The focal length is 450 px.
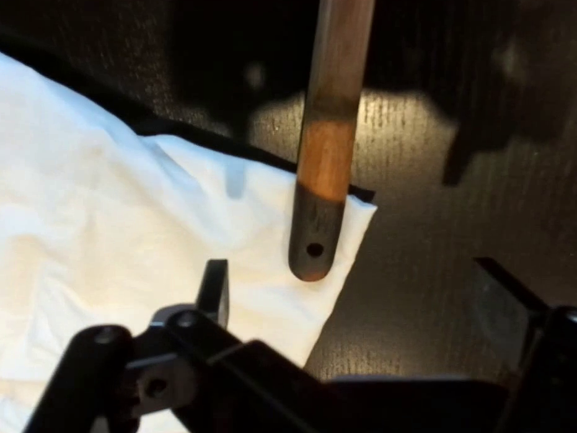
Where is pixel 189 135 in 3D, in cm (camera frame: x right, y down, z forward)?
(-4.4, -3.6, 20.2)

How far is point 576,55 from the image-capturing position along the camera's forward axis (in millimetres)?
171

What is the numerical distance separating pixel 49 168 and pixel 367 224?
141 millimetres

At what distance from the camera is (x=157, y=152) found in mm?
189

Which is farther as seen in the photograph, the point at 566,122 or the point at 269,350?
the point at 566,122

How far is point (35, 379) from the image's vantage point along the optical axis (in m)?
0.253

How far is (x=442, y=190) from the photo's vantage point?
20.8cm

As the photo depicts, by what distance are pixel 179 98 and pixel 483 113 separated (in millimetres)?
125

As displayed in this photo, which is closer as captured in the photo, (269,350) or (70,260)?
(269,350)

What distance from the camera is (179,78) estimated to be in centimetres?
18.7

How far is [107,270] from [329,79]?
13.7 cm

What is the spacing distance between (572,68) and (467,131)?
4.1 cm

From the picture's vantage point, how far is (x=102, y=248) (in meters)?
0.209

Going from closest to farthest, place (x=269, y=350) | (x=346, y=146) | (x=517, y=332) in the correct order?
(x=269, y=350), (x=517, y=332), (x=346, y=146)

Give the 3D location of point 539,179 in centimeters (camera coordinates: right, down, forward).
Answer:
(10.7, -1.6, 20.1)

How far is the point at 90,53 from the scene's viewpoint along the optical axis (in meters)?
0.184

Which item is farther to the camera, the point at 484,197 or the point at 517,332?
the point at 484,197

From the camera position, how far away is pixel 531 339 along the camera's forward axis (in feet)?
0.422

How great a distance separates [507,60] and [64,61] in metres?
0.176

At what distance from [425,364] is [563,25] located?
7.52 inches

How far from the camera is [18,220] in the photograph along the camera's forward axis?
0.202 m

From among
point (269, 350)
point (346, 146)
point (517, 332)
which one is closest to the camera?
point (269, 350)

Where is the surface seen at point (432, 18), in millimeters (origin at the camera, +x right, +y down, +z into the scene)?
(52, -72, 167)
